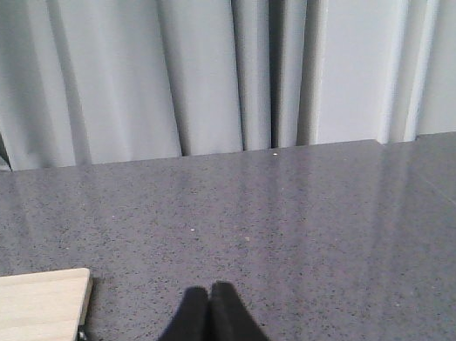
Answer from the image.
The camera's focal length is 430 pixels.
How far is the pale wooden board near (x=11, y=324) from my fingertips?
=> about 33.3cm
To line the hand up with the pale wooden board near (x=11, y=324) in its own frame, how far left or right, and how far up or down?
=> left: 17.8cm; down: 16.8cm
